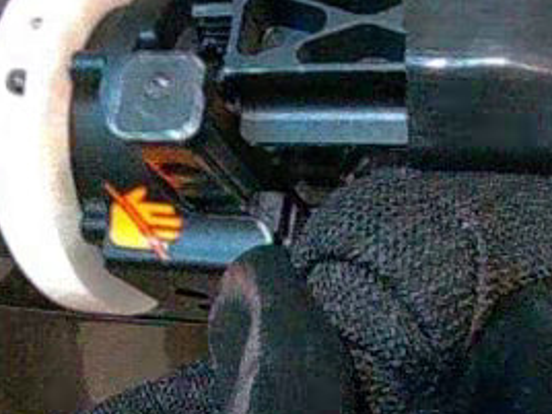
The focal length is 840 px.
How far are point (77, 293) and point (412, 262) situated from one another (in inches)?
2.86

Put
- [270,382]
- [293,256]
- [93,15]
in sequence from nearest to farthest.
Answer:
[270,382], [293,256], [93,15]

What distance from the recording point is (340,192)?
0.105 meters

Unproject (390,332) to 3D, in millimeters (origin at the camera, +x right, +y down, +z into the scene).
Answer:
(12, 13, 87)

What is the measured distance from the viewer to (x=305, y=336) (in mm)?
79

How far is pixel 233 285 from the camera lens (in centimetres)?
9.8

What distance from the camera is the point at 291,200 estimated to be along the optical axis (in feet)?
0.425

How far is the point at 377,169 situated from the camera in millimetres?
112

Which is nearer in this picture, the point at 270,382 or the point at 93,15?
the point at 270,382

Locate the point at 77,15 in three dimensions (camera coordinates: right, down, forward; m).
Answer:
(-0.031, -0.030, 0.136)

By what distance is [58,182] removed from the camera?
0.436ft

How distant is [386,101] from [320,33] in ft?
0.043

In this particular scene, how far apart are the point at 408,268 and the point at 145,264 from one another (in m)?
0.055

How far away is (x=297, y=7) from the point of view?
118mm

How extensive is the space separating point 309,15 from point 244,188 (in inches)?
1.03

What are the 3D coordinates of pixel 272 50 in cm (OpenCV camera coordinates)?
(0.0, -2.2, 11.8)

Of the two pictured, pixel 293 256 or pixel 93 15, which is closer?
pixel 293 256

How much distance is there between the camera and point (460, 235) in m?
0.093

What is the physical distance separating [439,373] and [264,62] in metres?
0.051

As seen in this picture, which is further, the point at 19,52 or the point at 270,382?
the point at 19,52

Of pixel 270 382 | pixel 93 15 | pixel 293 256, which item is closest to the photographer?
pixel 270 382

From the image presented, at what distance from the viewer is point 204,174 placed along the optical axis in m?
0.120
